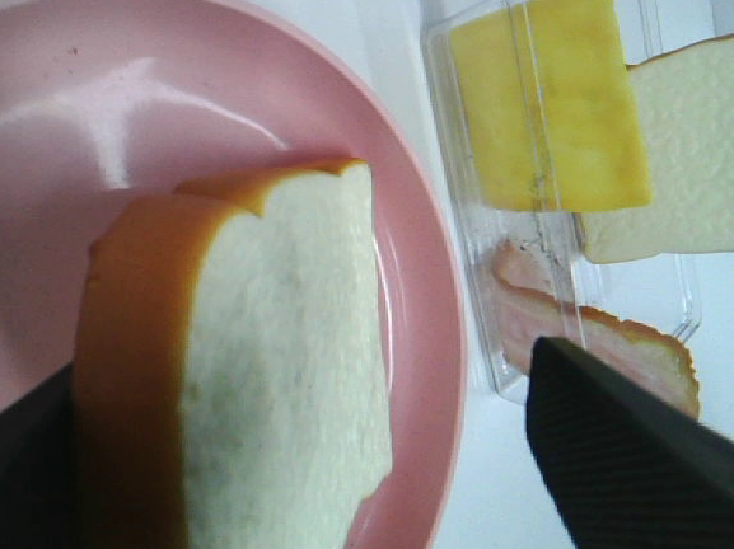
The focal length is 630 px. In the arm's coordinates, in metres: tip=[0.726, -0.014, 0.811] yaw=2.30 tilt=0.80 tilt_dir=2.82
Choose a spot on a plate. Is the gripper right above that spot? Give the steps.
Plate: pixel (76, 95)
Going straight down, the gripper lands at: (139, 330)
Offset right in the image ≈ -0.018 m
Offset up in the image ≈ 0.063 m
Image right, in the arm's axes = (cos(yaw), sin(yaw)) = (cos(2.30), sin(2.30)) = (-0.666, 0.746)
Image up, in the arm's axes = (-sin(yaw), cos(yaw)) = (-0.746, -0.666)
Move = offset right · image right + offset up · image up = -0.018 · (-0.666, 0.746) + 0.063 · (-0.746, -0.666) = (-0.035, -0.055) m
Target = tip + move = (0.726, -0.014) + (-0.035, -0.055) = (0.691, -0.069) m
Distance to move = √((-0.035)² + (-0.055)²) = 0.065 m
Lined up (within 0.02 m)? 0.065 ≥ 0.02, so no
